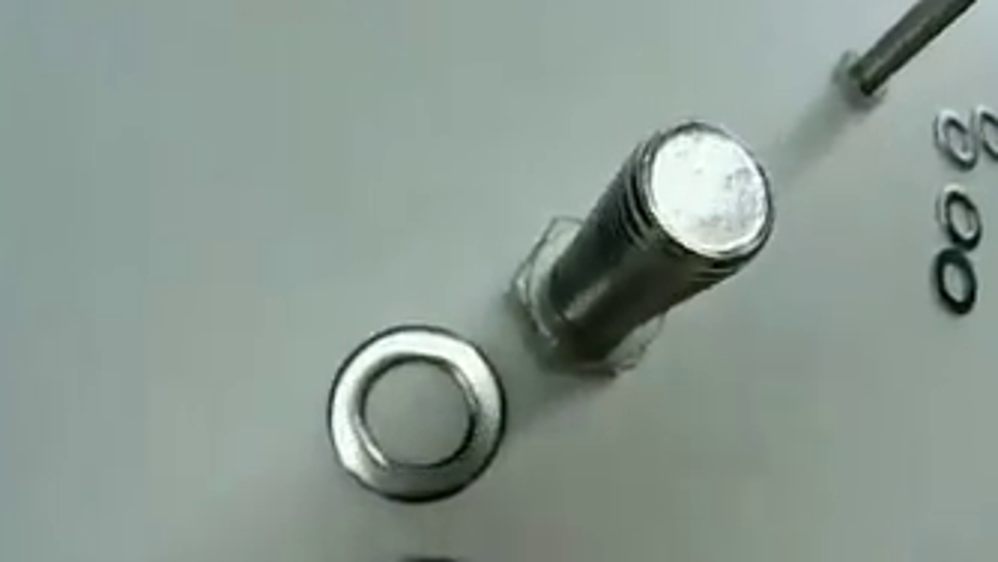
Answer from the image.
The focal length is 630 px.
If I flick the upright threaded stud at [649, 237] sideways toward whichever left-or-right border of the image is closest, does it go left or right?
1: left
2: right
2

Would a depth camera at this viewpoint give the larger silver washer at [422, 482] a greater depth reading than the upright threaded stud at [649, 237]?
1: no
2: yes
2

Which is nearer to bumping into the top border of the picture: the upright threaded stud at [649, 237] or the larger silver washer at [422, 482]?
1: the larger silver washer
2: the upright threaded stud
2

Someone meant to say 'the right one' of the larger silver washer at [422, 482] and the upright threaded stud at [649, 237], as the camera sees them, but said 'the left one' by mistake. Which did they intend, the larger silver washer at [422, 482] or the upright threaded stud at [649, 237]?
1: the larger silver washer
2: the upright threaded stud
2

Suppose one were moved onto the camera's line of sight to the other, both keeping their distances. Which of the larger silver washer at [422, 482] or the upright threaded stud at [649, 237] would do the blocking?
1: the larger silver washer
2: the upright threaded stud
2

